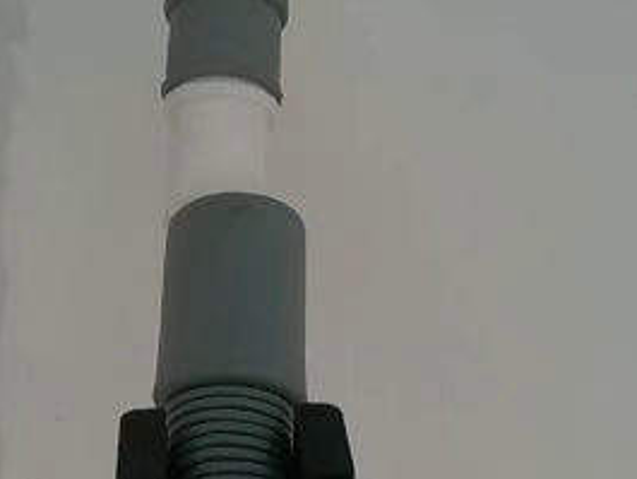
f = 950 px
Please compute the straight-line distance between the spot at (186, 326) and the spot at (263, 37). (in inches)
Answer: 2.4
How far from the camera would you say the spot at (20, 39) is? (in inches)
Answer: 12.5
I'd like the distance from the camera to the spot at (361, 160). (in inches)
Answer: 16.1
